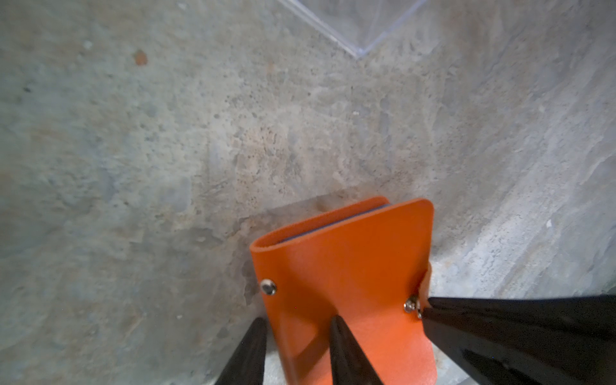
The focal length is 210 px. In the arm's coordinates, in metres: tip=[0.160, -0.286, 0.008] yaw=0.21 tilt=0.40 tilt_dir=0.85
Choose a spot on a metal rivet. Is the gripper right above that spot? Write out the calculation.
Metal rivet: pixel (268, 287)
Going straight down, the gripper lands at: (294, 329)
Gap right in the picture: about -0.012 m
Gap up in the picture: about 0.024 m
Picture right, in the arm's axes = (cos(yaw), sin(yaw)) = (cos(0.21), sin(0.21)) = (0.978, 0.208)
Picture up, in the arm's axes = (-sin(yaw), cos(yaw)) = (-0.208, 0.978)
Move = gap right * picture right + gap up * picture up = -0.012 * (0.978, 0.208) + 0.024 * (-0.208, 0.978) = (-0.017, 0.021) m
Goal = tip + move = (0.160, -0.286) + (-0.017, 0.021) = (0.143, -0.265) m
Length of the move = sqrt((-0.017)^2 + 0.021^2) = 0.027 m
Lined up (within 0.02 m)? 0.027 >= 0.02, so no
